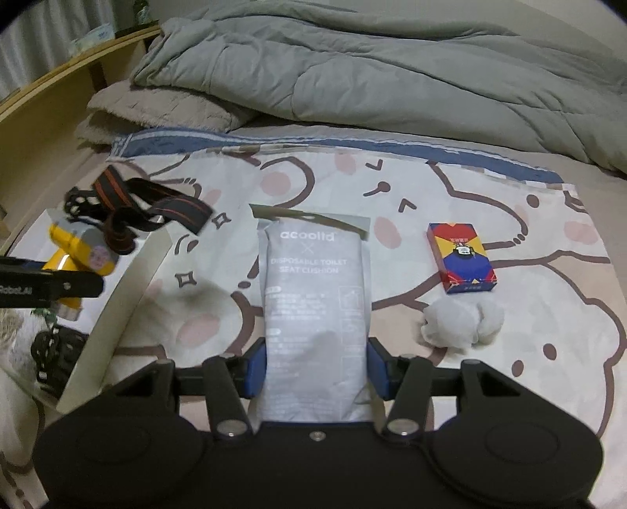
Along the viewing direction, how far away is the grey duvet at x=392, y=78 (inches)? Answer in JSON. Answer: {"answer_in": 19.4}
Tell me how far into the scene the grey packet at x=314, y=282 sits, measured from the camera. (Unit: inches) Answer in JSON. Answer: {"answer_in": 5.7}
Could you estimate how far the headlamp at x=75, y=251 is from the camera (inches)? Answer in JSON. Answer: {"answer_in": 5.9}
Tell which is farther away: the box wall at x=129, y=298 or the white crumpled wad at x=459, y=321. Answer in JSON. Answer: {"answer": "box wall"}
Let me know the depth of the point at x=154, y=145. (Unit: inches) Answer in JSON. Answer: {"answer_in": 20.0}
